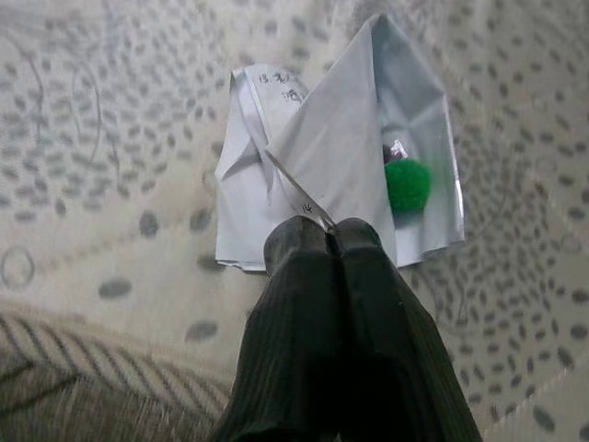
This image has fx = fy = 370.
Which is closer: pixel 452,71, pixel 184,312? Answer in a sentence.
It looks like pixel 184,312 is nearer.
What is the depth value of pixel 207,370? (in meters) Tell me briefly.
0.093 m or so.
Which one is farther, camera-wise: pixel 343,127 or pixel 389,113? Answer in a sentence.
Pixel 389,113 is deeper.
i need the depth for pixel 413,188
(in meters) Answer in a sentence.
It's 0.145 m away.
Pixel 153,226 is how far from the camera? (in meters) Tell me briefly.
About 0.107 m.
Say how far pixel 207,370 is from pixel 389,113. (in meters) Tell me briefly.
approx 0.118 m
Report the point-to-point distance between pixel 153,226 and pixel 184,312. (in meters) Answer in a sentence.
It comes to 0.027 m.
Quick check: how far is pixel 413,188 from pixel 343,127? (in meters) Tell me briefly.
About 0.038 m apart.
